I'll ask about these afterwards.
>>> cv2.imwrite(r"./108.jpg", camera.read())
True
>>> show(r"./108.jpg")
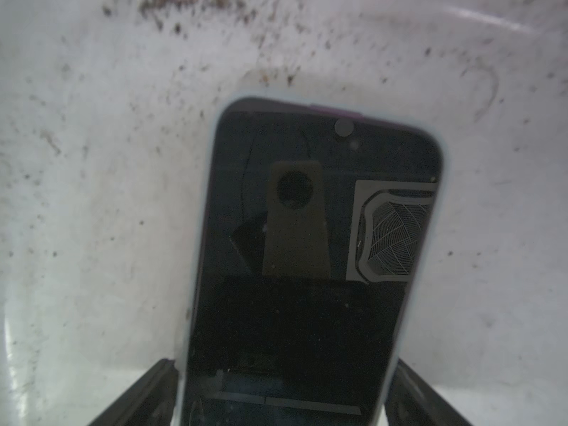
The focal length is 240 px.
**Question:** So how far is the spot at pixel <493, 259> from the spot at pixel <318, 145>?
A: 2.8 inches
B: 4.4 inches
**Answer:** A: 2.8 inches

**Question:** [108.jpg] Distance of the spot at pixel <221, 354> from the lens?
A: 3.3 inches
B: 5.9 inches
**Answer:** A: 3.3 inches

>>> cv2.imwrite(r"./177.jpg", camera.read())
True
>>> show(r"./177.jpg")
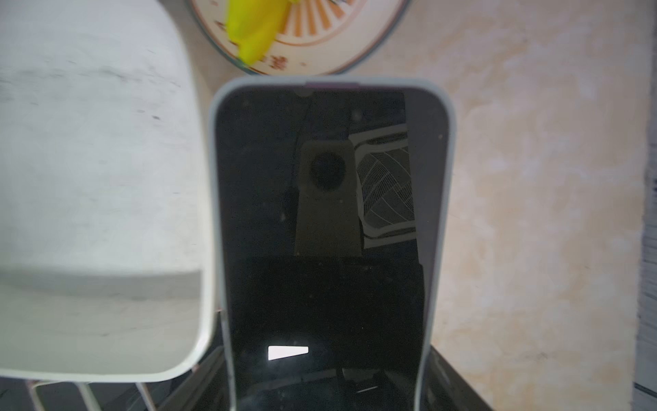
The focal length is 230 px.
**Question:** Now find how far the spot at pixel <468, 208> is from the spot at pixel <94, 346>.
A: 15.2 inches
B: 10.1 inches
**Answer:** A: 15.2 inches

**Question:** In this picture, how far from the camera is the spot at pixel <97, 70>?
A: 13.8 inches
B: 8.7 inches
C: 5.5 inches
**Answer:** B: 8.7 inches

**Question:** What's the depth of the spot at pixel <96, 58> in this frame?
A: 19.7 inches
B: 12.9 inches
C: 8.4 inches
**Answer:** C: 8.4 inches

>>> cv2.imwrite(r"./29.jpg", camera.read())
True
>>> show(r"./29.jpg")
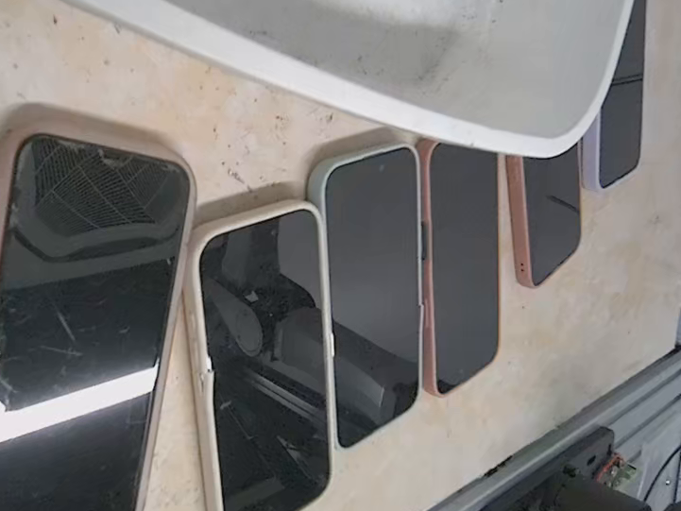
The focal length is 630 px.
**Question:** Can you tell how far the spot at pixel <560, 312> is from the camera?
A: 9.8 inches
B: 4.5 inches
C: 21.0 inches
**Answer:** C: 21.0 inches

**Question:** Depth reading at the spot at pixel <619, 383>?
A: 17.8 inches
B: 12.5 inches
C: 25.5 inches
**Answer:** C: 25.5 inches

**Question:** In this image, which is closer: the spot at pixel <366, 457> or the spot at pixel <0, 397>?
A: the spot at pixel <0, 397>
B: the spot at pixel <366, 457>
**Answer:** A: the spot at pixel <0, 397>

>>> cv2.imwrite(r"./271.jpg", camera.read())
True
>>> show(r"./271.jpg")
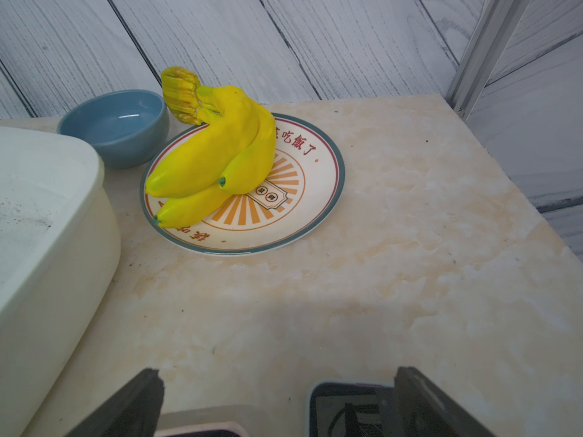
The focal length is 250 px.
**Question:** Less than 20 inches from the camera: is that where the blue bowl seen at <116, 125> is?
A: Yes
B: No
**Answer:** A: Yes

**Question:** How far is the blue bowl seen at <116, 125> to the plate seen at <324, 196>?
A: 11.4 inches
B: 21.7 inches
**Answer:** A: 11.4 inches

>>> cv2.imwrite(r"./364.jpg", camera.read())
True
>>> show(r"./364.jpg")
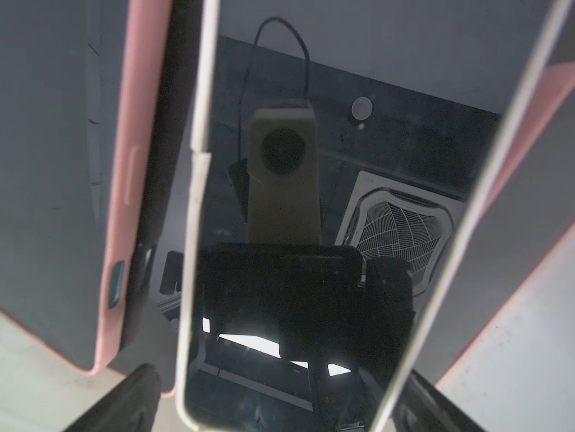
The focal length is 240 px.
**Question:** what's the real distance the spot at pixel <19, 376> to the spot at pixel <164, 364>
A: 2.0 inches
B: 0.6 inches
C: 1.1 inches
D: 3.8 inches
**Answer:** D: 3.8 inches

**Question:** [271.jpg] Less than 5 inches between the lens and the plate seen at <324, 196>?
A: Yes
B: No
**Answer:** B: No

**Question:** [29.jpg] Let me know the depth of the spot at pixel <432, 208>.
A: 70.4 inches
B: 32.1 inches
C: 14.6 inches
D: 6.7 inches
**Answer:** C: 14.6 inches

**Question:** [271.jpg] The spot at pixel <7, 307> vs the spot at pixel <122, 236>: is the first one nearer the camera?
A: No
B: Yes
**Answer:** B: Yes

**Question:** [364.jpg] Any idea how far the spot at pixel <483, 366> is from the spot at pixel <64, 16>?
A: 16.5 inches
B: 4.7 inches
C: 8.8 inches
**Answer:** C: 8.8 inches

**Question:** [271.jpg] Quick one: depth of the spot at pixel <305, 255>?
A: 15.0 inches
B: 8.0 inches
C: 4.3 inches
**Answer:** B: 8.0 inches

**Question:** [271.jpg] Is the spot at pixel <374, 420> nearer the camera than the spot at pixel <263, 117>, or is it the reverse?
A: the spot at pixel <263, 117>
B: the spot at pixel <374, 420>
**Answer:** B: the spot at pixel <374, 420>

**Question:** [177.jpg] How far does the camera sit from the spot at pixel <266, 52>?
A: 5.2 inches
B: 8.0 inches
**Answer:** B: 8.0 inches

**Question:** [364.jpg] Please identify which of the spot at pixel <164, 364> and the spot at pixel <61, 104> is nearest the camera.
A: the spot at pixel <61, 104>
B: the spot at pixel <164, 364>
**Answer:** A: the spot at pixel <61, 104>

